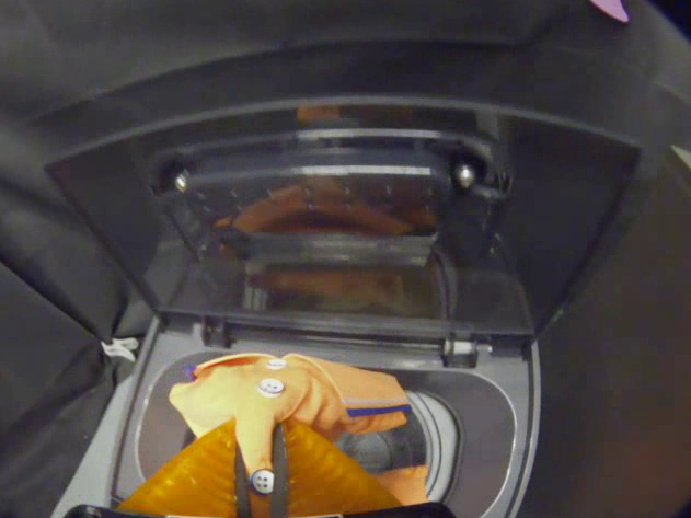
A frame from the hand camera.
Please compute the straight-line distance between the open washing machine @ (506, 451) and the point at (482, 367).
88 mm
The point at (266, 239) from the orange shirt @ (287, 396), distance?
112 mm
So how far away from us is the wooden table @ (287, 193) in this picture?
wooden table not visible
